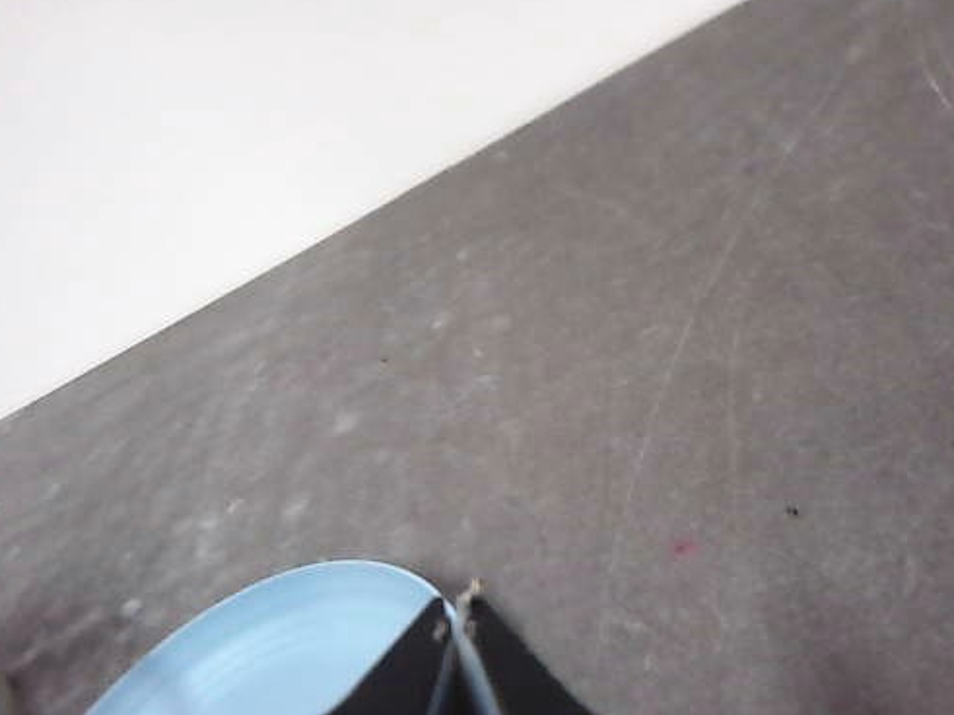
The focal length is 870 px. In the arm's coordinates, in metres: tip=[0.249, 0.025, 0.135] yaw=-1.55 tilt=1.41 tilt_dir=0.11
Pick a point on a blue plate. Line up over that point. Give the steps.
Blue plate: at (239, 680)
Where the gripper would land: below the picture
Error right in the picture ≈ -0.156 m
Error up in the picture ≈ 0.150 m
Picture right, in the arm's axes = (cos(yaw), sin(yaw)) = (cos(-1.55), sin(-1.55)) = (0.021, -1.000)
Picture up, in the arm's axes = (-sin(yaw), cos(yaw)) = (1.000, 0.021)
Move = error right × picture right + error up × picture up = -0.156 × (0.021, -1.000) + 0.150 × (1.000, 0.021) = (0.147, 0.159) m
New position = tip + move = (0.249, 0.025) + (0.147, 0.159) = (0.396, 0.184) m
Distance to move = √(0.147² + 0.159²) = 0.217 m
Lined up before moving (within 0.02 m)? 0.217 ≥ 0.02, so no
